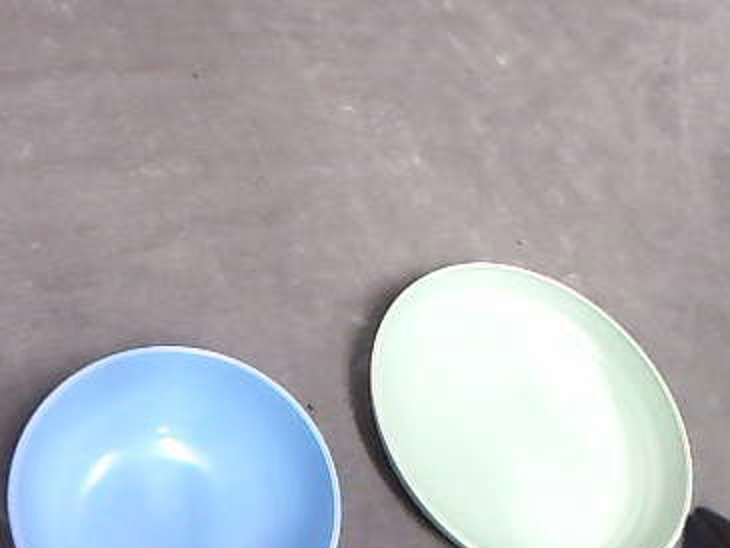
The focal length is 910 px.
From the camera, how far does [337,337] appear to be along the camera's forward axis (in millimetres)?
509

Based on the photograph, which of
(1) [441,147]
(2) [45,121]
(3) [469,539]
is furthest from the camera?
(1) [441,147]

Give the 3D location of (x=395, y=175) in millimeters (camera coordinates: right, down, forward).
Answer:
(20, -66, 607)

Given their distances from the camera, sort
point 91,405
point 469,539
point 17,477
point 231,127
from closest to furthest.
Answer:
point 17,477 → point 91,405 → point 469,539 → point 231,127

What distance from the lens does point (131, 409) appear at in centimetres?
41.0

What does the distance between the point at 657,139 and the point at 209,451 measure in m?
0.489

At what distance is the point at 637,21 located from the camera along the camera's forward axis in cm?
85.1

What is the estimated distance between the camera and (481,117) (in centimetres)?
67.9

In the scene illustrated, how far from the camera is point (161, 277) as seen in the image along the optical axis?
0.489 metres

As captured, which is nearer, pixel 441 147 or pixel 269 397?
pixel 269 397

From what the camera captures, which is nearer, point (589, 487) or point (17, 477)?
point (17, 477)

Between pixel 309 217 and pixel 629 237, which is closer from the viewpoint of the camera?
pixel 309 217

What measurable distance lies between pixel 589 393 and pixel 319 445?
0.704 ft

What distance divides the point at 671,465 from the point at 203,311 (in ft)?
0.944

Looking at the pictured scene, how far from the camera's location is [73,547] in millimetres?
373

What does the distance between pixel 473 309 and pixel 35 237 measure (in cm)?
25.3

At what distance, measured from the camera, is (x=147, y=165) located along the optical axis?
1.742 feet

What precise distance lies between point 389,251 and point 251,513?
0.208m

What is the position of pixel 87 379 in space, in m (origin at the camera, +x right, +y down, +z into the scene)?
(-0.118, 0.045, 0.383)

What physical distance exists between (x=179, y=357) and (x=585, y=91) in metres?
0.471

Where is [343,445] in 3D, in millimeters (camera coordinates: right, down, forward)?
(-11, 90, 470)

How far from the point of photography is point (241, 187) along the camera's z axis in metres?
0.549

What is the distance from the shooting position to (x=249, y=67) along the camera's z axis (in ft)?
2.018
